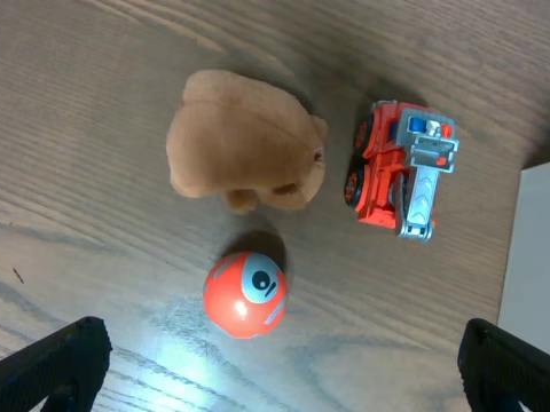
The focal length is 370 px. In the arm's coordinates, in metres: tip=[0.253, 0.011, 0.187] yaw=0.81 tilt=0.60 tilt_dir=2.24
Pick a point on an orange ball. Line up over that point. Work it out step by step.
Orange ball: at (244, 293)
Going straight down, the gripper lands at: (255, 289)
Gap right in the image ≈ -0.006 m
Gap up in the image ≈ -0.002 m
Image right, in the arm's axes = (cos(yaw), sin(yaw)) = (cos(0.81), sin(0.81)) = (0.689, 0.724)
Image up, in the arm's axes = (-sin(yaw), cos(yaw)) = (-0.724, 0.689)
Move = gap right × image right + gap up × image up = -0.006 × (0.689, 0.724) + (-0.002) × (-0.724, 0.689) = (-0.003, -0.006) m
New position = tip + move = (0.253, 0.011) + (-0.003, -0.006) = (0.250, 0.005) m
Length of the move = √((-0.003)² + (-0.006)²) = 0.007 m
Lined up already (within 0.02 m)? 0.007 < 0.02, so yes
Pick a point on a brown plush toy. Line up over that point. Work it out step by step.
Brown plush toy: at (246, 136)
Going straight down, the gripper lands at: (255, 289)
Gap right in the image ≈ -0.008 m
Gap up in the image ≈ 0.089 m
Image right, in the arm's axes = (cos(yaw), sin(yaw)) = (cos(0.81), sin(0.81)) = (0.689, 0.724)
Image up, in the arm's axes = (-sin(yaw), cos(yaw)) = (-0.724, 0.689)
Move = gap right × image right + gap up × image up = -0.008 × (0.689, 0.724) + 0.089 × (-0.724, 0.689) = (-0.070, 0.056) m
New position = tip + move = (0.253, 0.011) + (-0.070, 0.056) = (0.183, 0.067) m
Length of the move = √((-0.070)² + 0.056²) = 0.090 m
Lined up already (within 0.02 m)? 0.090 ≥ 0.02, so no
